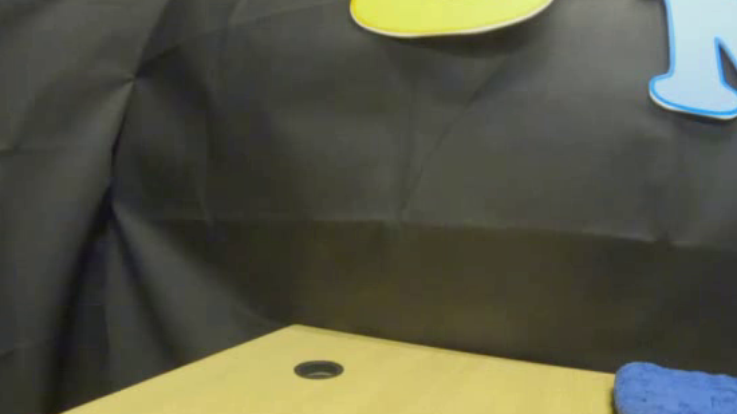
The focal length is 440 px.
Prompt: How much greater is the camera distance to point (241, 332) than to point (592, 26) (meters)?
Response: 0.200

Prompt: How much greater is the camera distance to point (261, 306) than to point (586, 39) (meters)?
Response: 0.192

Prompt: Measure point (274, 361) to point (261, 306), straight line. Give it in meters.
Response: 0.182

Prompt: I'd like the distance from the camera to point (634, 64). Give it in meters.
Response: 0.475

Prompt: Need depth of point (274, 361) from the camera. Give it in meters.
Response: 0.525

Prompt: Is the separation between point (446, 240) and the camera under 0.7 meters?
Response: Yes.

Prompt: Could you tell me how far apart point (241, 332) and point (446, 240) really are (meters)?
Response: 0.398

